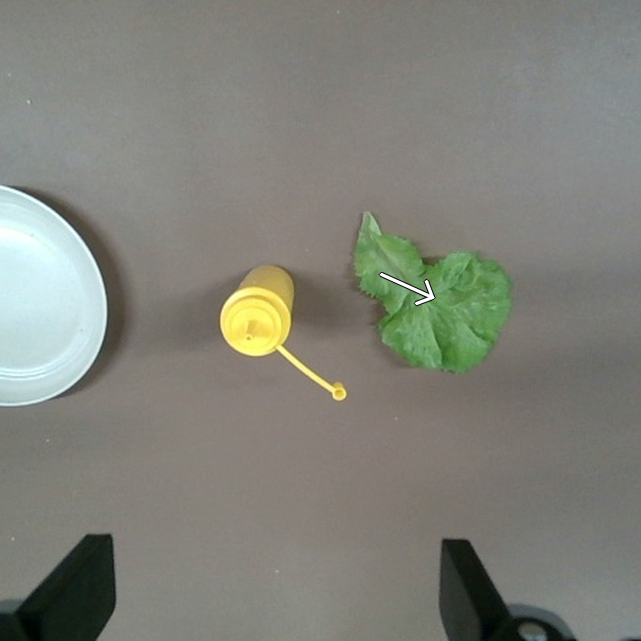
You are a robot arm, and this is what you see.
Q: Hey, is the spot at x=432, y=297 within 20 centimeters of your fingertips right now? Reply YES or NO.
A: NO
